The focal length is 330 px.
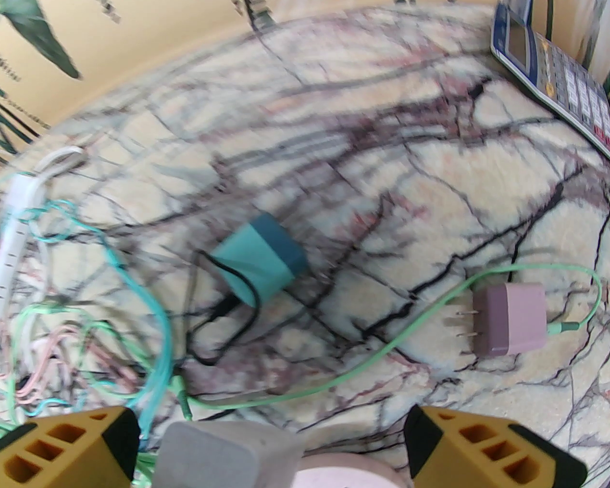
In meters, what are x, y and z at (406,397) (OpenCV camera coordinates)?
(0.062, 0.090, 0.168)

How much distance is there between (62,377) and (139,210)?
6.82 inches

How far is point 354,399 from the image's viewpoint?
6.83 inches

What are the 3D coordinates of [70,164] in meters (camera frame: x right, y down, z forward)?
(-0.279, -0.098, 0.301)

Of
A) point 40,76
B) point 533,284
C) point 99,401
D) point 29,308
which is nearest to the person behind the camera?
point 533,284

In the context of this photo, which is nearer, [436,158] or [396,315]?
[396,315]

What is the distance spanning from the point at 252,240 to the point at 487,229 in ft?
0.517

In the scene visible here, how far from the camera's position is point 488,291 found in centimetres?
15.8

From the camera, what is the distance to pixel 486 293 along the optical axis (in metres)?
0.159

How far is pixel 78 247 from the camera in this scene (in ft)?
0.823

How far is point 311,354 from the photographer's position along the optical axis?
188 mm

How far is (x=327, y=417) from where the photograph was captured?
0.172m

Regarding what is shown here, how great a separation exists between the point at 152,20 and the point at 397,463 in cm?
50.0

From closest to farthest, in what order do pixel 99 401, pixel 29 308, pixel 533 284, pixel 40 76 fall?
1. pixel 533 284
2. pixel 99 401
3. pixel 29 308
4. pixel 40 76

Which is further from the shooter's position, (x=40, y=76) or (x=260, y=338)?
(x=40, y=76)

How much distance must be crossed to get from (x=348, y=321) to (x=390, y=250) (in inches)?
2.04

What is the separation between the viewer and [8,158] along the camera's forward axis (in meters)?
0.390

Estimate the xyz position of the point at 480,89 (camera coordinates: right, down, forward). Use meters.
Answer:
(0.166, -0.141, 0.236)

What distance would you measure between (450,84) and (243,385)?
0.970 feet

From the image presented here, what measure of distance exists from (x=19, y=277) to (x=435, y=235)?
421 mm

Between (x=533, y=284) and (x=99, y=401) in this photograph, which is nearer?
(x=533, y=284)

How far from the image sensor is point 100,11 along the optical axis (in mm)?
247

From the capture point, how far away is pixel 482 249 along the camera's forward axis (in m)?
0.190
